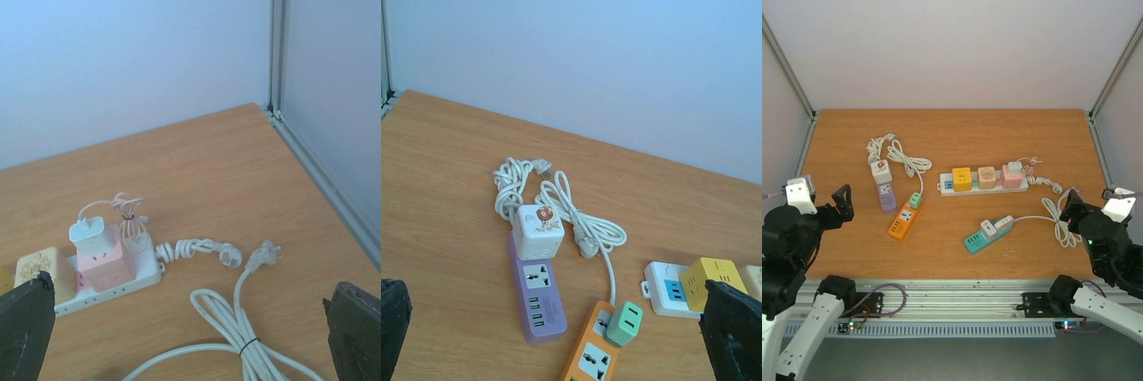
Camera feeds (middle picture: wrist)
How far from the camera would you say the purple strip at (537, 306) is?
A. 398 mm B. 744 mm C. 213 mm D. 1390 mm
A.
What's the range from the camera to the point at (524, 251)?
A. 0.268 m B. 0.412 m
B.
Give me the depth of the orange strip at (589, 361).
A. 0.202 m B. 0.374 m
B.
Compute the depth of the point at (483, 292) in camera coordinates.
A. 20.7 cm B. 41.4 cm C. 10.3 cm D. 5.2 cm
B.
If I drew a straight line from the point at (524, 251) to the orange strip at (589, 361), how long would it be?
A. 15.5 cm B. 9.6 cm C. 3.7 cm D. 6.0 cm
A.
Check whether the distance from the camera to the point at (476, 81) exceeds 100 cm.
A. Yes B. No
B.
